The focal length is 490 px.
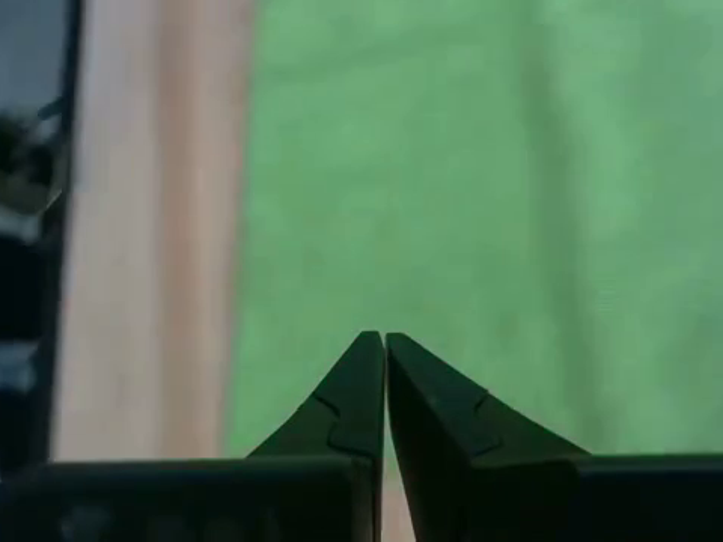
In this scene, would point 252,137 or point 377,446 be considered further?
point 252,137

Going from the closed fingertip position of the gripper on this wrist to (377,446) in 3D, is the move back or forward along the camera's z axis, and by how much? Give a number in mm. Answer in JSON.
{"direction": "back", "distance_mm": 48}

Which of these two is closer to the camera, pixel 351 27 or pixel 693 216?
pixel 693 216

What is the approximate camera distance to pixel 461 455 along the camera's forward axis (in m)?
0.063

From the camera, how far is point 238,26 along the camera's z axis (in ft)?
0.935

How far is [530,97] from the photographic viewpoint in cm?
20.9

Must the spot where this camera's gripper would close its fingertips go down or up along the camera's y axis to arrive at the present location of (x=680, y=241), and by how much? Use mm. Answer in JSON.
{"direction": "up", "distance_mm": 29}

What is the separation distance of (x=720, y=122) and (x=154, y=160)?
271 mm

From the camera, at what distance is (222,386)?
0.227 metres

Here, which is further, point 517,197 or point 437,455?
point 517,197

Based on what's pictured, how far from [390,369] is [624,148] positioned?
152 millimetres

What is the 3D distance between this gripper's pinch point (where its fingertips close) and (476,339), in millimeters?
91

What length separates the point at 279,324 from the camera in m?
0.225

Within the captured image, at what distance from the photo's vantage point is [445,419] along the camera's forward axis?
0.226 ft

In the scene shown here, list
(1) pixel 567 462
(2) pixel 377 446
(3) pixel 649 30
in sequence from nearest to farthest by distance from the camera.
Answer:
(1) pixel 567 462, (2) pixel 377 446, (3) pixel 649 30

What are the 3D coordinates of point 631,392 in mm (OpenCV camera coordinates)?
(92, 41, 169)

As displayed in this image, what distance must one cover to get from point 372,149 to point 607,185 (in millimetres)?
101

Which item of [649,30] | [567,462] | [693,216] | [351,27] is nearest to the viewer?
[567,462]

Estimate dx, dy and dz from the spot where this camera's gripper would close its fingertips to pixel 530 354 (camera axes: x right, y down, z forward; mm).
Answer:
(55, 13, 74)

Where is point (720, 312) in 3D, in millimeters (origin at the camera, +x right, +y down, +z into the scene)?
(120, 14, 166)

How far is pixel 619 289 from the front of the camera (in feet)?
0.586

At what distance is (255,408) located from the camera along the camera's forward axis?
21.8 cm

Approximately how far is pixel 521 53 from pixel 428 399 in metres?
0.191

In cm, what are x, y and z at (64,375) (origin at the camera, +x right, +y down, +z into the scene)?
(-16.4, 5.8, 26.4)

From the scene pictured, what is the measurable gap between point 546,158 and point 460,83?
0.179 feet

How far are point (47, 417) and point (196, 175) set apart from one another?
0.514 ft

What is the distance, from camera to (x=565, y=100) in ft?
0.667
